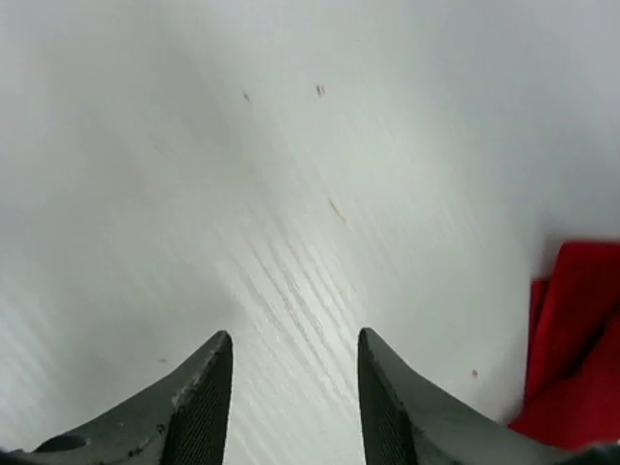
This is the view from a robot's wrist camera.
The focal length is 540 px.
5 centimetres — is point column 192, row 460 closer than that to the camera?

No

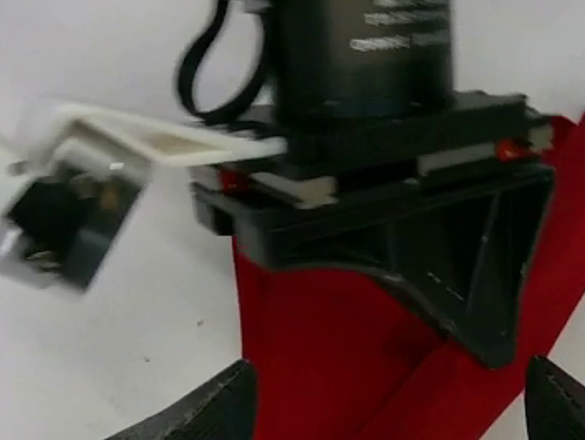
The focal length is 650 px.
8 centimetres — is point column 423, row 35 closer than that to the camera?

No

